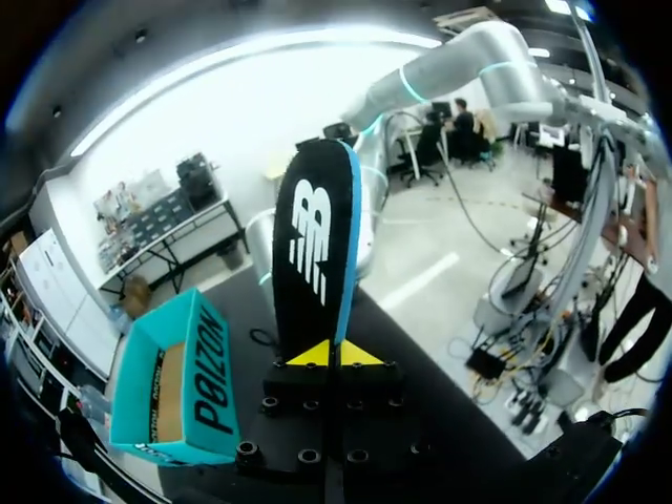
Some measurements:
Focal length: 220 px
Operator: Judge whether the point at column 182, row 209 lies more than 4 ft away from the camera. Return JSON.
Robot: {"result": true}
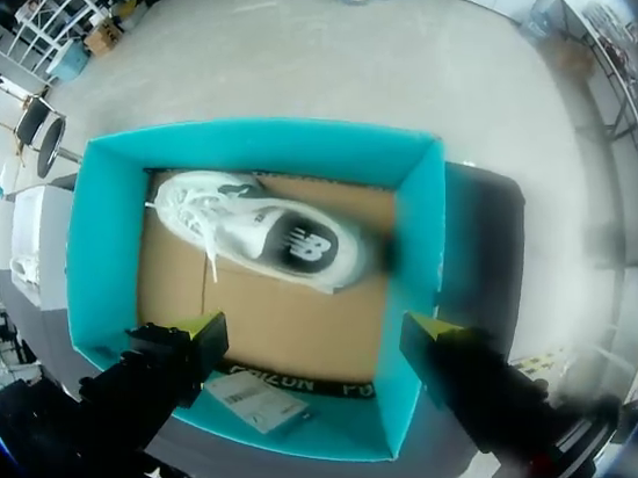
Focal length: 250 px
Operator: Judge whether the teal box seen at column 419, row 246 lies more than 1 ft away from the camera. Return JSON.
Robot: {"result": false}
